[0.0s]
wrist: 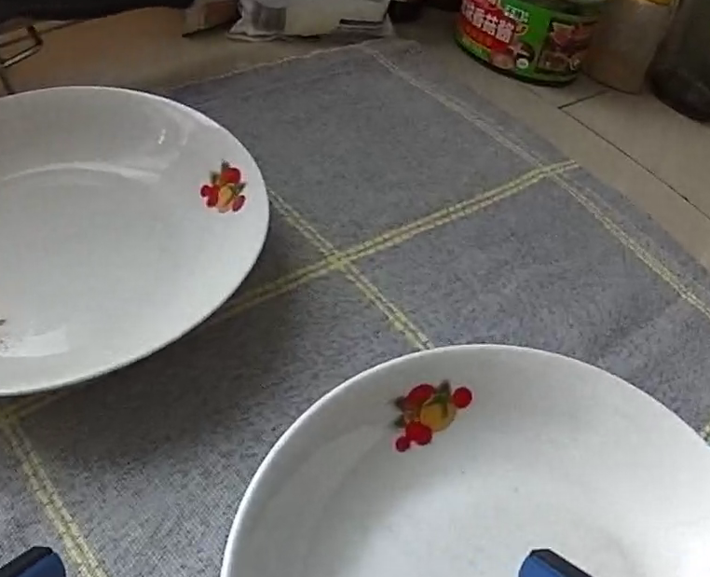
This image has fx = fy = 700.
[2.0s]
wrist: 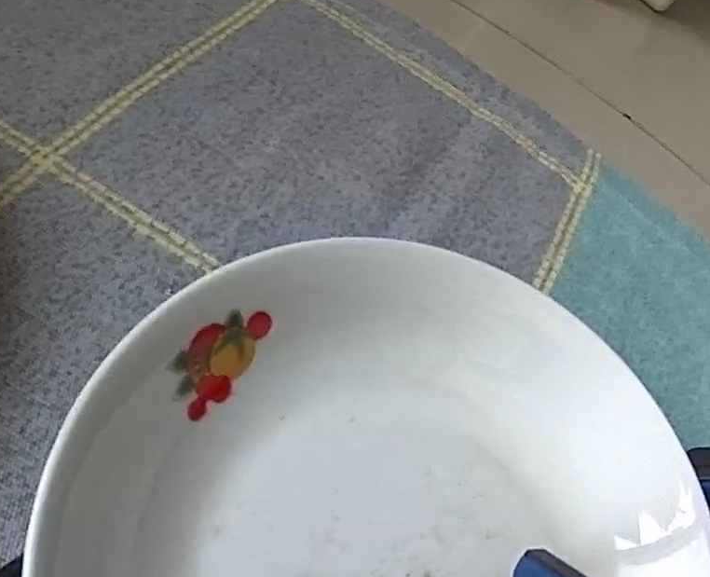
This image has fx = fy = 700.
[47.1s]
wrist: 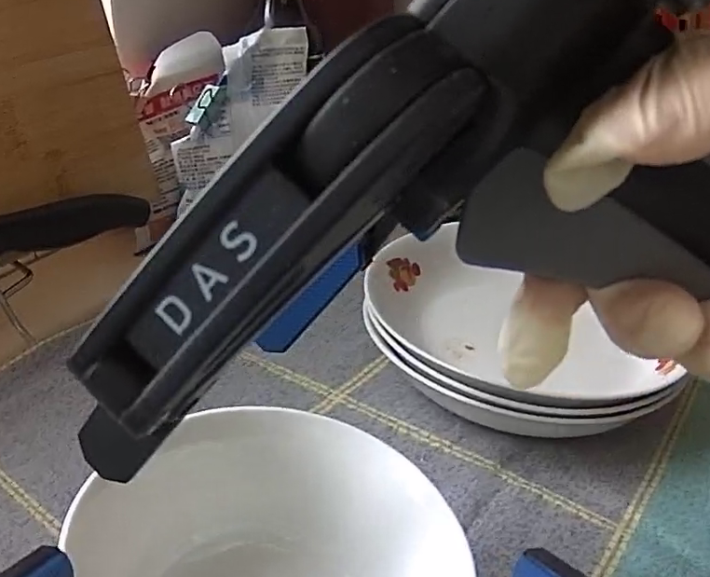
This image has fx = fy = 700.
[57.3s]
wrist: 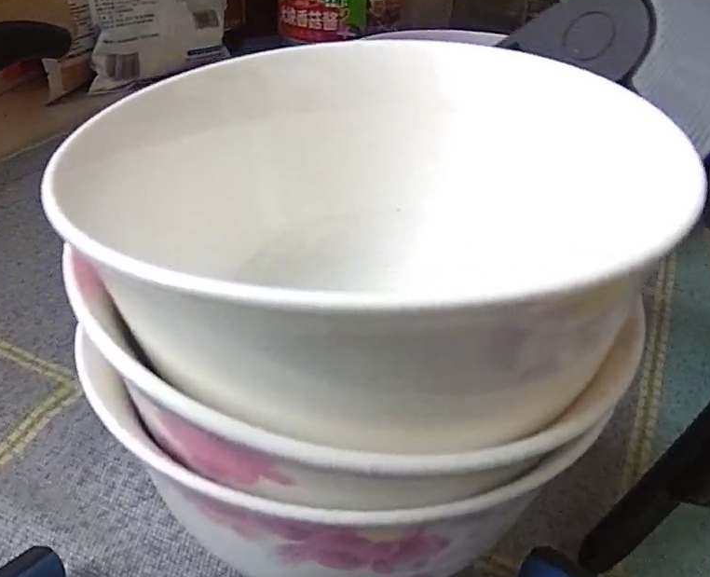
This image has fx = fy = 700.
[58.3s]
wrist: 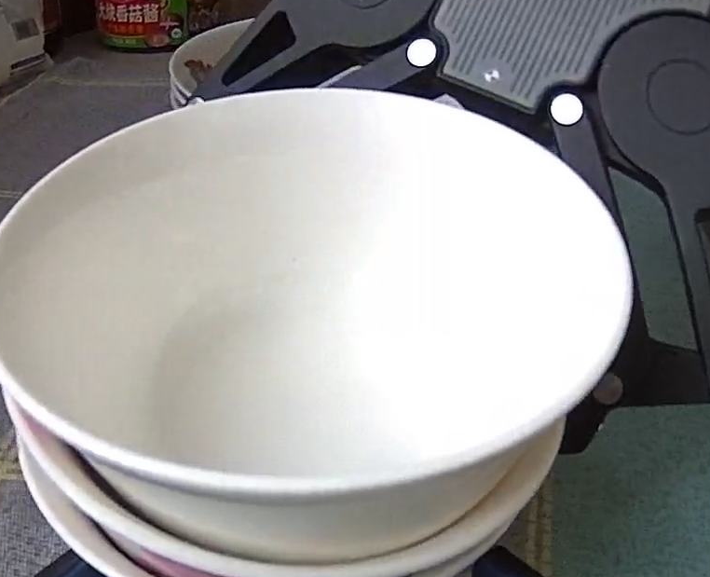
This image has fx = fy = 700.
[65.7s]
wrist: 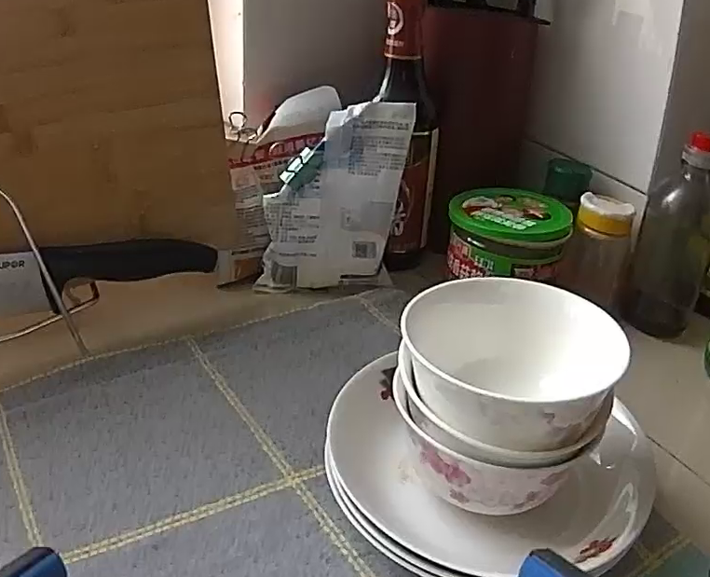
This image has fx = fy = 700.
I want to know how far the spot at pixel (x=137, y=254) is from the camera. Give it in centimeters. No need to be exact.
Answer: Around 46 cm
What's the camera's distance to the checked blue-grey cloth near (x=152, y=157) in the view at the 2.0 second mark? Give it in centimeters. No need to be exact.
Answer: Around 21 cm
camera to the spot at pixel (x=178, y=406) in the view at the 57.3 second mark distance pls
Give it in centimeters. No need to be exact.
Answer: Around 9 cm
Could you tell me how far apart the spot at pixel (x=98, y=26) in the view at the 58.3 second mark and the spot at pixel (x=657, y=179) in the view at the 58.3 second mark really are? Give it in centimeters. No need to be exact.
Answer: Around 47 cm
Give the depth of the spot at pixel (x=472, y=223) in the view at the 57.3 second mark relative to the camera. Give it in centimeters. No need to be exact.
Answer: Around 16 cm
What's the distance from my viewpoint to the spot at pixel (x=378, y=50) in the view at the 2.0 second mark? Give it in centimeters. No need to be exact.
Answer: Around 29 cm
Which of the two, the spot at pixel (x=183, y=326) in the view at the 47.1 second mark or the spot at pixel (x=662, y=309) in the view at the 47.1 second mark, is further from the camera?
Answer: The spot at pixel (x=662, y=309) in the view at the 47.1 second mark
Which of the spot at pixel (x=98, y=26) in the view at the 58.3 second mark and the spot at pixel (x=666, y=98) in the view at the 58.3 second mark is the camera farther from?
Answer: The spot at pixel (x=98, y=26) in the view at the 58.3 second mark
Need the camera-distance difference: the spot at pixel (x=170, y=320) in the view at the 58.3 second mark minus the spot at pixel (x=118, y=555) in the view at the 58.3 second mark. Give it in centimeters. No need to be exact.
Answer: Around 4 cm
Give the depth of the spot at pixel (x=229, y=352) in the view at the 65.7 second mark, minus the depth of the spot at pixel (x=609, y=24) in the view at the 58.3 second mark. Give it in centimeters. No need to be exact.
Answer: 34 cm
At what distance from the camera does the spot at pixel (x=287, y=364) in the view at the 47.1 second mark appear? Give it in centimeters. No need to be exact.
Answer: Around 37 cm
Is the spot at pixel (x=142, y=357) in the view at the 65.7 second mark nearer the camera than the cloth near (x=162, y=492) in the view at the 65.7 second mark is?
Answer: No
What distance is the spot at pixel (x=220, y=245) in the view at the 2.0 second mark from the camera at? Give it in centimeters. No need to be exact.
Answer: Around 20 cm
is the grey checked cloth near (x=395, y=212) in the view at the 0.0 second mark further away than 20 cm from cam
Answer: Yes
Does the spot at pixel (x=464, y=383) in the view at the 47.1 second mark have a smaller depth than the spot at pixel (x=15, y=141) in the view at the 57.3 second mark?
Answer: Yes
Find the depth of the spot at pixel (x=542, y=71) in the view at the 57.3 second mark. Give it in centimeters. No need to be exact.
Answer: Around 14 cm
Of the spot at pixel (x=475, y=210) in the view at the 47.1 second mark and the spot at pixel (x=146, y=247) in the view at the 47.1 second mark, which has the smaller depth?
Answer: The spot at pixel (x=475, y=210) in the view at the 47.1 second mark
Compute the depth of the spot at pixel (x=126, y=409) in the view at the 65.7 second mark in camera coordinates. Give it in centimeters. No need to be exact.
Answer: Around 42 cm
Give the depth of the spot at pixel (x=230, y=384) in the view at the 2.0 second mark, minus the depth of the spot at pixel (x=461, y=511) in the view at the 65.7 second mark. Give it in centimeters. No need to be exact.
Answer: -19 cm
